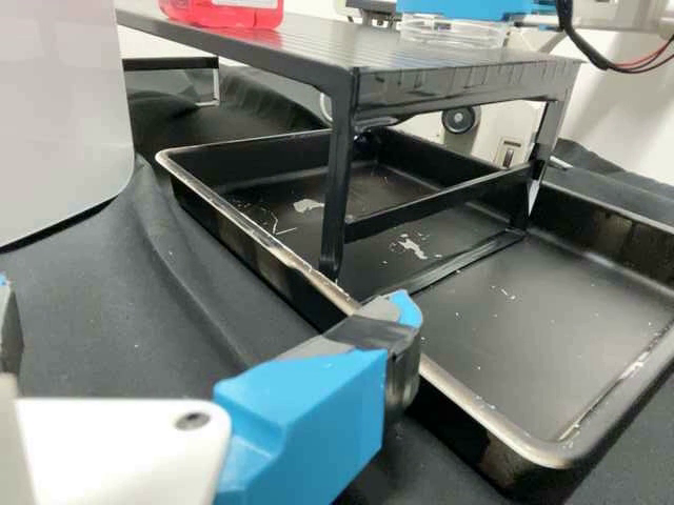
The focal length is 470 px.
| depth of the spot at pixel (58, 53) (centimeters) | 32 |
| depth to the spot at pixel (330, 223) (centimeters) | 25 |
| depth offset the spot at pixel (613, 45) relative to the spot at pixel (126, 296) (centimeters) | 31 |
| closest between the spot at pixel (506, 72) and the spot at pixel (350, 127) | spot at pixel (350, 127) |
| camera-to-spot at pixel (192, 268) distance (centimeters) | 30 |
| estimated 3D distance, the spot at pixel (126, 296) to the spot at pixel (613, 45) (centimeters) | 64 |
